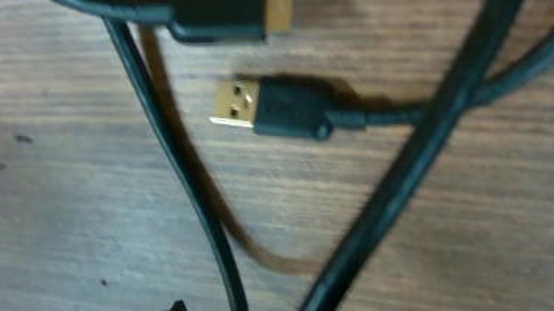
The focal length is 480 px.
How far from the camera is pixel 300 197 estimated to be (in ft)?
0.46

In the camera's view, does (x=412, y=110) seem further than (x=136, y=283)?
No

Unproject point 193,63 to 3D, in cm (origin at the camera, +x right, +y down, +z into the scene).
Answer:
(-2.3, -2.6, 13.4)

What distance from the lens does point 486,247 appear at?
12.9cm

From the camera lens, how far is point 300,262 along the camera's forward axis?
151 mm

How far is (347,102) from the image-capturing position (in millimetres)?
124

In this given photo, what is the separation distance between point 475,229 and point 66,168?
134mm

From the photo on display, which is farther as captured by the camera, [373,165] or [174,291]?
[174,291]

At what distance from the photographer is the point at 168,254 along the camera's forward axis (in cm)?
16.7

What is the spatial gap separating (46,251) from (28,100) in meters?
0.07

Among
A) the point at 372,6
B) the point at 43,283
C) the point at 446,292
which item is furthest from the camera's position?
the point at 43,283

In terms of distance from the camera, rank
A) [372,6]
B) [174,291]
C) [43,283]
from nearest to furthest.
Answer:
[372,6] → [174,291] → [43,283]

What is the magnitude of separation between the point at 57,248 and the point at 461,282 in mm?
148

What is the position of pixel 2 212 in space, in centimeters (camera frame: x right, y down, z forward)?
(-10.8, 2.3, 18.6)

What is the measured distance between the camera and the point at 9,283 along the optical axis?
0.20 metres

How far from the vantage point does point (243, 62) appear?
0.423ft

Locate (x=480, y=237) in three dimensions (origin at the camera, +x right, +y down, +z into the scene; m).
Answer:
(0.056, 0.022, 0.128)

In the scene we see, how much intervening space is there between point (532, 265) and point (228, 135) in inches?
3.61

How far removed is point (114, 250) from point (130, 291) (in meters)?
0.02

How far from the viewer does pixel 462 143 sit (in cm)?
12.0

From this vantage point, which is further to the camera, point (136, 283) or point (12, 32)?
point (136, 283)

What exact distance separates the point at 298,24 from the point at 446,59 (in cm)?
3.7

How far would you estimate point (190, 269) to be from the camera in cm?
16.7
